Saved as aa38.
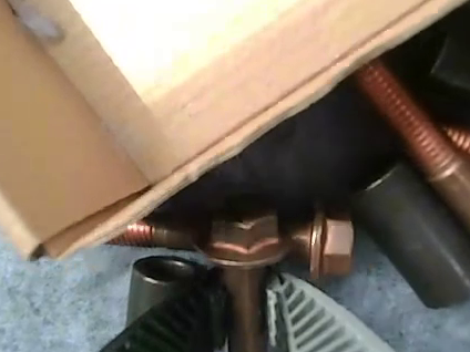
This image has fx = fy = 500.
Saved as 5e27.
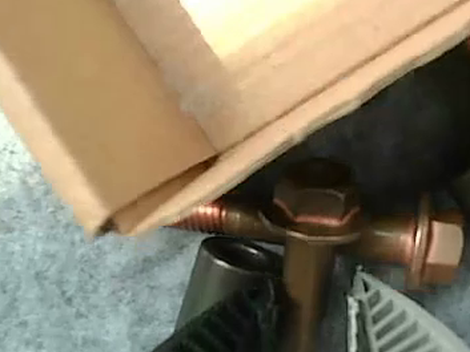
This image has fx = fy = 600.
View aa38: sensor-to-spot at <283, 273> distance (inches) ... 4.8
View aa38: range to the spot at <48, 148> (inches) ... 4.0
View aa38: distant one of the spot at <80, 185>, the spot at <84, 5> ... spot at <84, 5>
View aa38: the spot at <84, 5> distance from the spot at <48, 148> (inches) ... 2.0
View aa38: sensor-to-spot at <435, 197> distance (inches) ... 4.6
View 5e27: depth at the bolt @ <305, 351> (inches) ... 4.9
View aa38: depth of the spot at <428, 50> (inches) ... 4.6
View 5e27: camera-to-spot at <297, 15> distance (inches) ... 5.2
